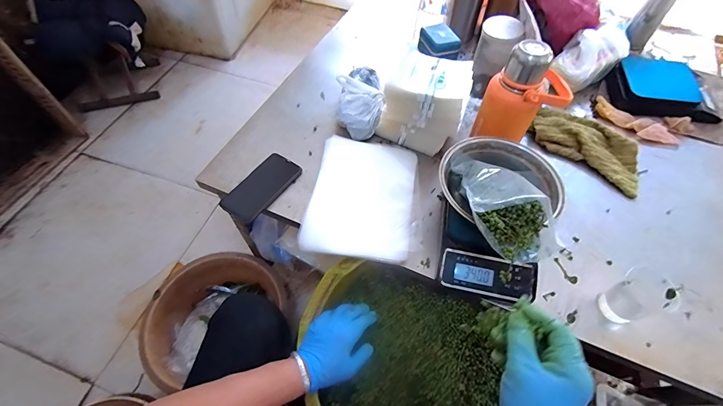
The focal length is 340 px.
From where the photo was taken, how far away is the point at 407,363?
0.520 m

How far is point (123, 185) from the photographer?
112.2 centimetres

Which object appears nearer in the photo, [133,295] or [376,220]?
[376,220]

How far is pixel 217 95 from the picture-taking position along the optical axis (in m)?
1.335

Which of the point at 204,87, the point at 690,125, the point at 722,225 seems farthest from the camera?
the point at 204,87

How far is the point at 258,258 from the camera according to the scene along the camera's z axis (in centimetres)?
89.7

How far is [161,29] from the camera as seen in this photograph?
1339mm

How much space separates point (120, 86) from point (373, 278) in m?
1.350

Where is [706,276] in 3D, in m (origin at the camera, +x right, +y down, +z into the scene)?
(0.553, 0.118, 0.538)

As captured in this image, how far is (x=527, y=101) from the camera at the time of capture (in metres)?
0.563

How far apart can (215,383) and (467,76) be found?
2.030 feet

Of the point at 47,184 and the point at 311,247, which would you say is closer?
the point at 311,247

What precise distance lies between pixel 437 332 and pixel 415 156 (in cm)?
34.0

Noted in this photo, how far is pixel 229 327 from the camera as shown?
515mm

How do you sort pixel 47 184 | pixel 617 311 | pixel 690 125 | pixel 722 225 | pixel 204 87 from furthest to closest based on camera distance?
pixel 204 87
pixel 47 184
pixel 690 125
pixel 722 225
pixel 617 311

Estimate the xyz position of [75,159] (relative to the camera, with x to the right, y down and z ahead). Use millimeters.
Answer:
(-975, -148, 1148)

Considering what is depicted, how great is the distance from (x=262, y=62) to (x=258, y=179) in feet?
3.246

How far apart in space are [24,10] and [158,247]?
2.873ft

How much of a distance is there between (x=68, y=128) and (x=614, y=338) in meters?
1.590

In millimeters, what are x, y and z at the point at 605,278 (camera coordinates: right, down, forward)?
(398, 123, 548)

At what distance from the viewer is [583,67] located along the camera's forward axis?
779 millimetres

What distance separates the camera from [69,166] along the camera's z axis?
1.129 m

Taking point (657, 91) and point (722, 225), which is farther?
point (657, 91)
